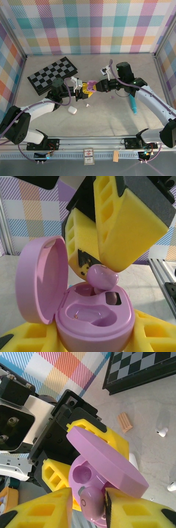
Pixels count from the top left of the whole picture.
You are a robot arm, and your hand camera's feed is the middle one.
What distance separates point (42,241) from the camera? I need it in centimeters. 6.2 centimetres
What distance separates point (3,204) from the camera? I need it in centimeters. 69.6 centimetres
What distance separates the purple earbud at (102,277) from the camera? I need it in centimeters. 8.1 centimetres
What distance separates point (18,249) from the camera? I need it in centimeters. 80.2 centimetres
What distance separates point (155,270) from the camera? I need it in centimeters. 60.8 centimetres
What distance separates point (146,296) from the camera? I need it in centimeters. 45.8 centimetres
